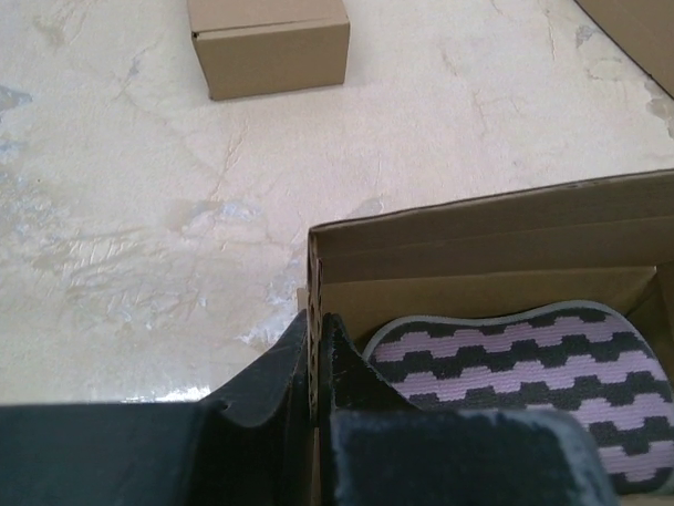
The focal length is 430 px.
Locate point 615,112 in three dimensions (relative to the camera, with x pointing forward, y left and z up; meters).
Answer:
(0.307, -0.203, 0.103)

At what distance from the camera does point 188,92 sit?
0.290m

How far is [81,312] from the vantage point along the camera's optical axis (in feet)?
0.758

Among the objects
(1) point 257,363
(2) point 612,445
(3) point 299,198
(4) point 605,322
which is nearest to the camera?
(1) point 257,363

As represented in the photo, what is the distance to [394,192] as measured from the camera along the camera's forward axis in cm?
27.0

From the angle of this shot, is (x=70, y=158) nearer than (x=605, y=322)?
No

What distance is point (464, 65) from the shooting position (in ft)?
1.033

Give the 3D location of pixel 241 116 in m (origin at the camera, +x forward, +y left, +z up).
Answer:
(0.285, 0.063, 0.090)

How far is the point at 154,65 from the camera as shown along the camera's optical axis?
298mm

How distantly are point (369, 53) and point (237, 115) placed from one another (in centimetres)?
10.9

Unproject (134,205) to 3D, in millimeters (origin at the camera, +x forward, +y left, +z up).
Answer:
(257, 120, 28)

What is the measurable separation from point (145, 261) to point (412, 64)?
226mm

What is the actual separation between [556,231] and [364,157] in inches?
5.72

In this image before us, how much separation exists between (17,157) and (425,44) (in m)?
0.285

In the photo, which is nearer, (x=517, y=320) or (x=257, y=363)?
(x=257, y=363)

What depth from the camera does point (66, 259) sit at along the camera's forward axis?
24.2 centimetres

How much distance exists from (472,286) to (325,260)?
3.12 inches

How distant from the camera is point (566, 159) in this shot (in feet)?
0.945

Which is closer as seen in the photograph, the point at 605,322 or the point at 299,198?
the point at 605,322

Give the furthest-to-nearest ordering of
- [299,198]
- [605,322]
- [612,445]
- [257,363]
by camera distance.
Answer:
[299,198], [605,322], [612,445], [257,363]

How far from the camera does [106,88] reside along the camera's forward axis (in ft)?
0.945

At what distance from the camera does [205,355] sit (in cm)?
22.6

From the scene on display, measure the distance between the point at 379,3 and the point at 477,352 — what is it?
0.912ft
